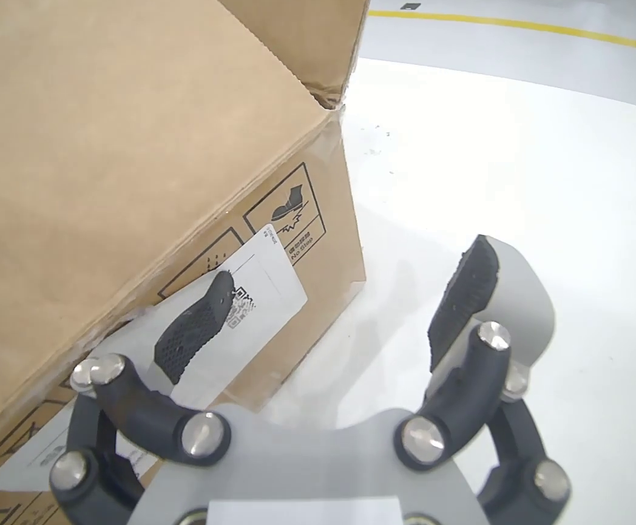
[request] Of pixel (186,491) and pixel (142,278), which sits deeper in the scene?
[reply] pixel (142,278)
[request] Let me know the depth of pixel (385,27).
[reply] 176.1 cm
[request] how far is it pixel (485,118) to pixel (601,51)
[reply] 181.1 cm
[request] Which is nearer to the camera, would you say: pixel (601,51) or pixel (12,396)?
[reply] pixel (12,396)
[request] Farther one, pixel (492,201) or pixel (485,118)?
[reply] pixel (485,118)
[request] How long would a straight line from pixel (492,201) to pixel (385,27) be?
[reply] 213.4 cm
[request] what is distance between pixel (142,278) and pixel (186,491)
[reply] 6.8 cm
